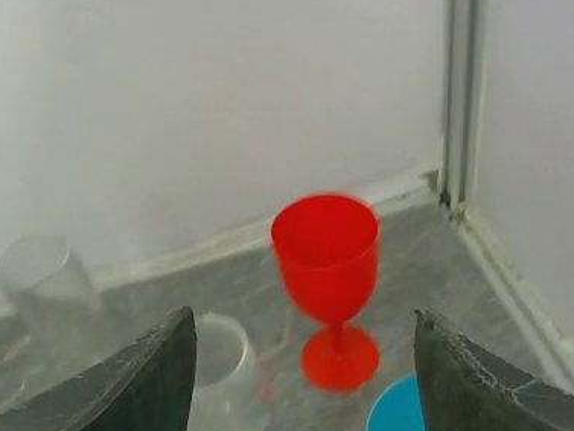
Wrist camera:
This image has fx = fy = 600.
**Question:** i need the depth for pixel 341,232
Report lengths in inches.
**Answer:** ~19.0 in

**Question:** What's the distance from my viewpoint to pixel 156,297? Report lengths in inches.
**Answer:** ~25.7 in

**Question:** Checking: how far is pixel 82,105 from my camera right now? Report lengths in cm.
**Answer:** ~55.5 cm

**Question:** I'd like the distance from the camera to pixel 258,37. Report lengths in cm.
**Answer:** ~56.3 cm

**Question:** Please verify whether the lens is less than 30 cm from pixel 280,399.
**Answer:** nope

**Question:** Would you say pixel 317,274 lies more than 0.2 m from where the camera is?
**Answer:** yep

